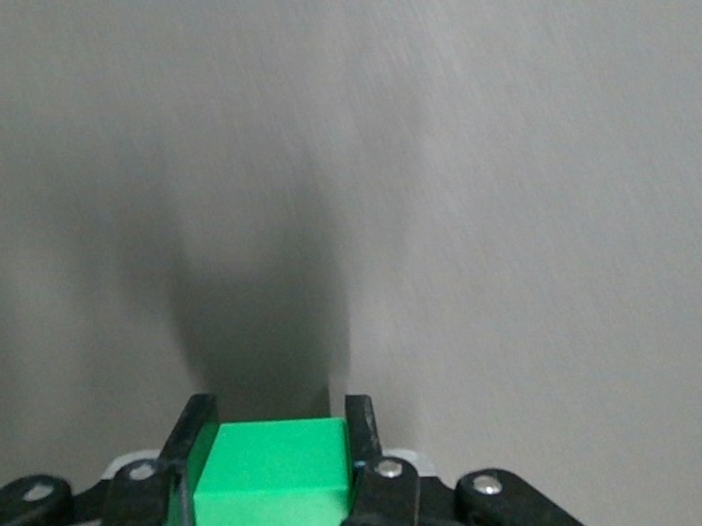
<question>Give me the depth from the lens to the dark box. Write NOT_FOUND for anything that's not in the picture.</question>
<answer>NOT_FOUND</answer>
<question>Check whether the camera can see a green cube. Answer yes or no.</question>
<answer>Yes.</answer>
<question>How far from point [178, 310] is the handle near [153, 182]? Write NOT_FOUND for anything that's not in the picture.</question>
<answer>NOT_FOUND</answer>
